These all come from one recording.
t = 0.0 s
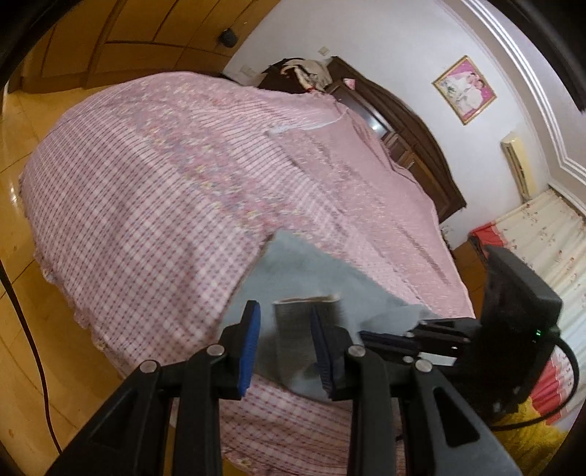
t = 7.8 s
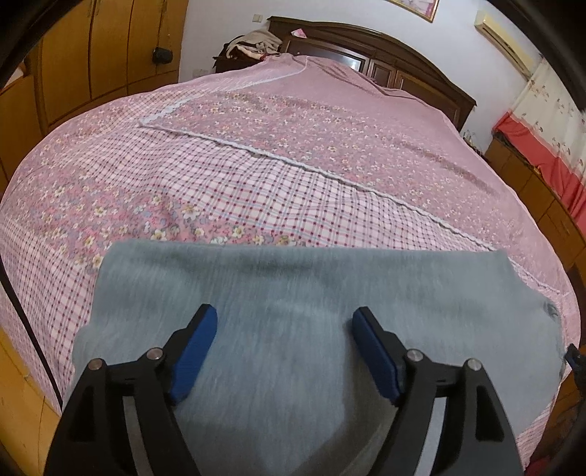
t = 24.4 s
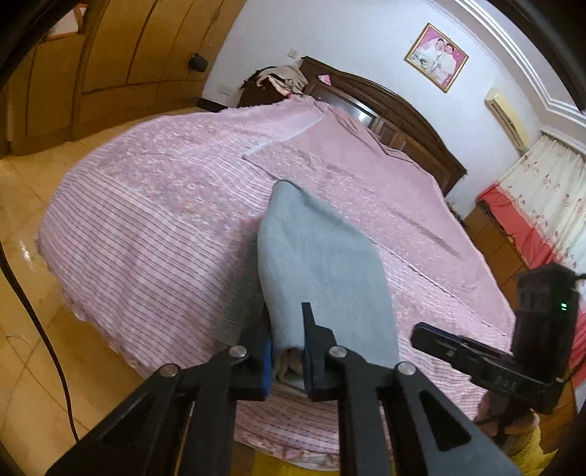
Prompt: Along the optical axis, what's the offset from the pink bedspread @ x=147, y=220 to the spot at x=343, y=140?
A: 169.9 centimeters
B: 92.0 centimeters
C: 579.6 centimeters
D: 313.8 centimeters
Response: B

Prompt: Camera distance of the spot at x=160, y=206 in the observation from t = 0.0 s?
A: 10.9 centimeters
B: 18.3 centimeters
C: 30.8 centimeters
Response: B

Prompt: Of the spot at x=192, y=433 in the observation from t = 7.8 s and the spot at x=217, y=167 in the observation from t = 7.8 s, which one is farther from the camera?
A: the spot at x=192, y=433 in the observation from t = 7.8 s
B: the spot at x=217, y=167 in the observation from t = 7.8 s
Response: B

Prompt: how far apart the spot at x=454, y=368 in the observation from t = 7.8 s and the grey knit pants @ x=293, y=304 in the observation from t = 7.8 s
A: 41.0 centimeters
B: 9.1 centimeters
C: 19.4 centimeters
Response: B

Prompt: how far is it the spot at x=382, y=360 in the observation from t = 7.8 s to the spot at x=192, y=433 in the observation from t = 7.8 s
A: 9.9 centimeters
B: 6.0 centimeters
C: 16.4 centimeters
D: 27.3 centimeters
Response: A

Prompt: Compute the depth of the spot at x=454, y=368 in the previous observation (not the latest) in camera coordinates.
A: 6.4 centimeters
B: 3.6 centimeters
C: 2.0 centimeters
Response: A

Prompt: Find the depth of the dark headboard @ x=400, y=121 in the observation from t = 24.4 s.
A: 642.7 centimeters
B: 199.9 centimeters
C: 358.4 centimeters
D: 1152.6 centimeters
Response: B

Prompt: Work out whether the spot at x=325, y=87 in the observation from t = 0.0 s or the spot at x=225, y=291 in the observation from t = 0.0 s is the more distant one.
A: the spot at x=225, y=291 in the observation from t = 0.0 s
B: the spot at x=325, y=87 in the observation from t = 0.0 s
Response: B

